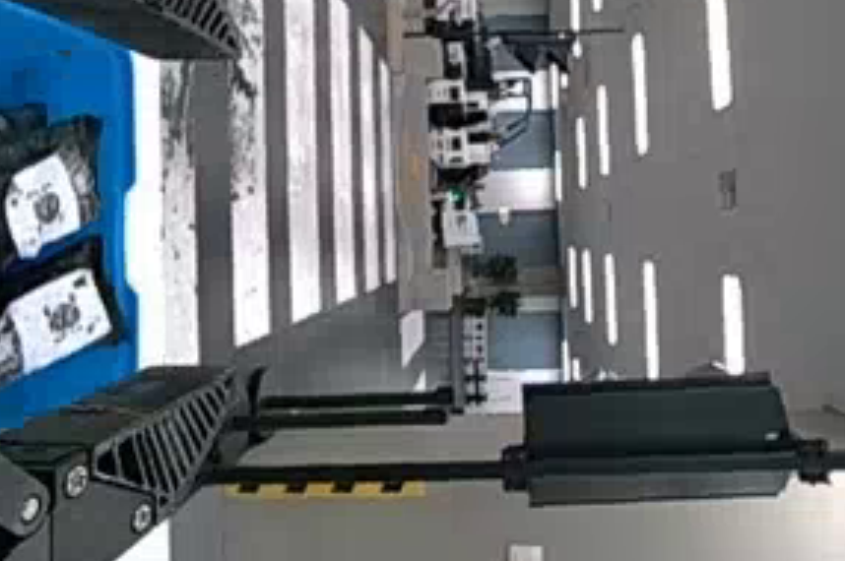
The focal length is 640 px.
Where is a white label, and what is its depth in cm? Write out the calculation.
Pixel: (57, 314)
Edge pixels: (21, 337), (98, 299)
Size in the image = sqrt((98 - 21)^2 + (337 - 299)^2) = 86 px
Actual size ≈ 5.9 cm
Depth = focal length * actual size / size in the image = 640 * 5.9 / 86 = 43.9 cm
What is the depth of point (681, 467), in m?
1.64
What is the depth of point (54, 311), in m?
0.46
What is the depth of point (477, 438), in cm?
258.7
